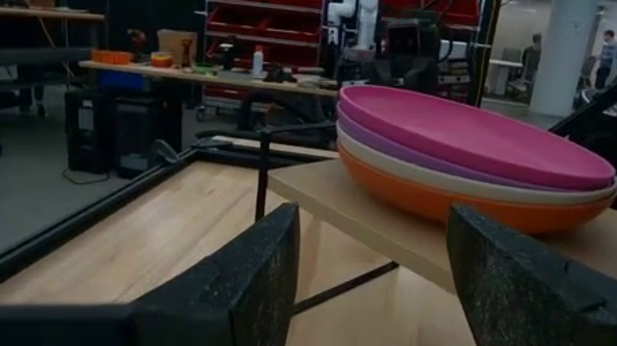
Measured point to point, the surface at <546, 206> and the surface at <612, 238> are 0.3 feet apart.
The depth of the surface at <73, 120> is 11.6 feet.
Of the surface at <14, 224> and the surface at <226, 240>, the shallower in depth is the surface at <226, 240>.
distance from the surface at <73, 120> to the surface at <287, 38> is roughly 6.4 feet
